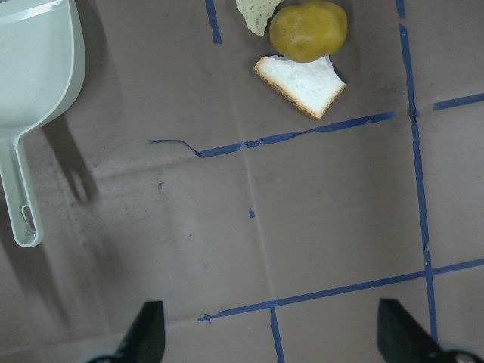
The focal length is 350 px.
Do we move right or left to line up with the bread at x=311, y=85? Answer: right
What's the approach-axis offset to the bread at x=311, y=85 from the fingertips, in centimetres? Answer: about 30.8 cm
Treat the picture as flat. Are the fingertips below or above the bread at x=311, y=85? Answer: below
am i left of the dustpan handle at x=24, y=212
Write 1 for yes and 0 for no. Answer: 0
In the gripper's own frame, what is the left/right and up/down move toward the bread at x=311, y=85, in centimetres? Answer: right by 7.4 cm / up by 14.8 cm
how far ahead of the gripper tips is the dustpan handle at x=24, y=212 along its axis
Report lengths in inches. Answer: about 10.1 in
